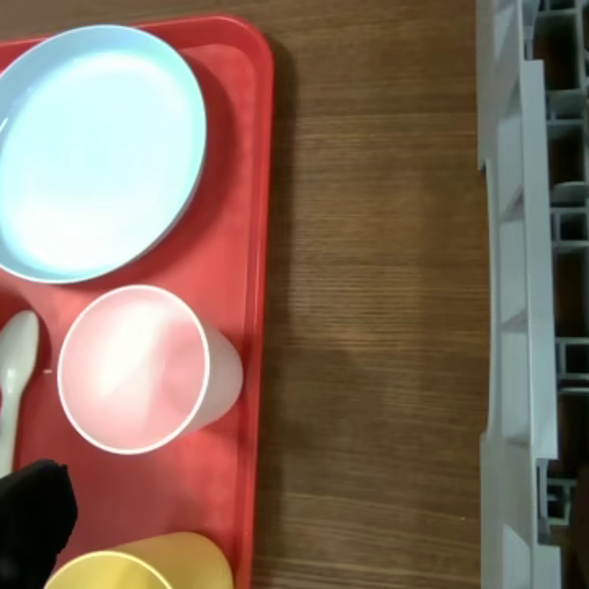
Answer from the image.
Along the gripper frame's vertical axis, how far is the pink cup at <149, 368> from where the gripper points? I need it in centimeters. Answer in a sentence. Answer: In the end effector's frame, the vertical correction needed to align with the pink cup at <149, 368> is 9.7 centimeters down.
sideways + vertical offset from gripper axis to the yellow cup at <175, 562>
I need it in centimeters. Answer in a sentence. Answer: It's 6.6 centimeters to the left and 14.4 centimeters down.
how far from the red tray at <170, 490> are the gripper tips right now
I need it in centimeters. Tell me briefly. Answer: About 24.8 centimeters from the red tray at <170, 490>.
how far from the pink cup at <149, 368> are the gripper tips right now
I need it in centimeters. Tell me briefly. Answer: About 23.5 centimeters from the pink cup at <149, 368>.
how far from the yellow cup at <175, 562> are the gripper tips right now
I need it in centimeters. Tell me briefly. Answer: About 18.6 centimeters from the yellow cup at <175, 562>.
